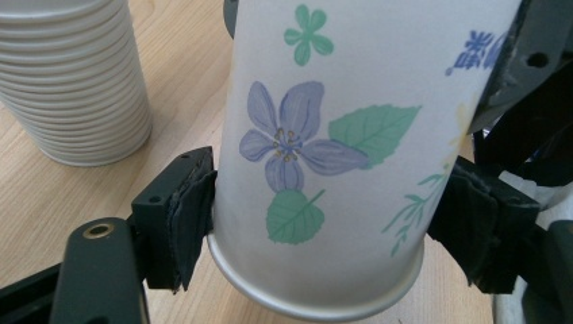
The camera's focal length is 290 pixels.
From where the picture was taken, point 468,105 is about 6.1 cm away.
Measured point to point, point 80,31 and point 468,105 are 14.7 cm apart.
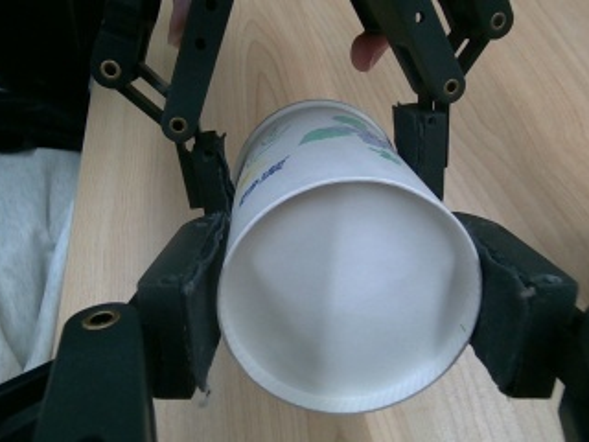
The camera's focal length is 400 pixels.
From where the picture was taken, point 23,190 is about 26.0 cm away.
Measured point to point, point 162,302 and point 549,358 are 6.8 cm apart.
